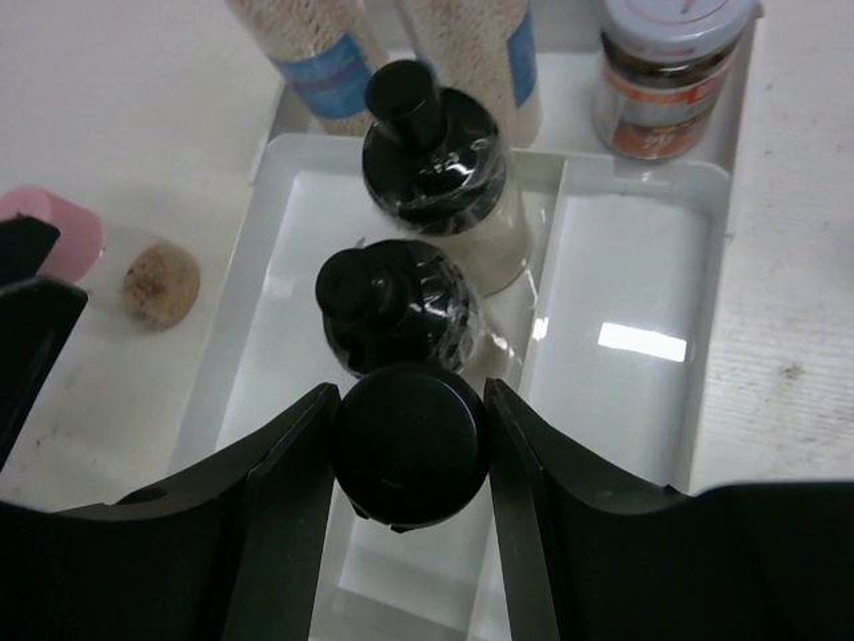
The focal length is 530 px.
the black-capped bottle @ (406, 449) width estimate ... 4 cm
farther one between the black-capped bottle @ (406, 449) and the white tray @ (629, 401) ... the white tray
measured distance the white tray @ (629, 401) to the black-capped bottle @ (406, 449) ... 18 cm
